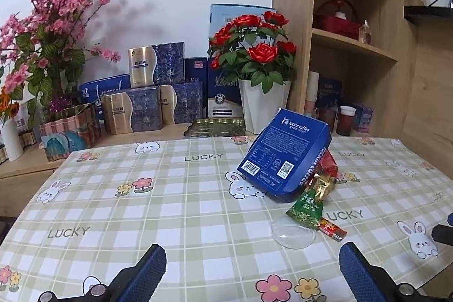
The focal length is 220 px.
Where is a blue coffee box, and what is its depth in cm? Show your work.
Location: (288, 149)
Edges: (263, 189), (308, 116)
Apparent size = √((308 − 263)² + (189 − 116)²) = 86 px
Real size ≈ 15.1 cm
Distance = focal length × real size ÷ apparent size = 220 × 15.1 ÷ 86 = 38.6 cm
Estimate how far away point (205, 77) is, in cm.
78.4
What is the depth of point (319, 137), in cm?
33.9
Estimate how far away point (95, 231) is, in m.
0.27
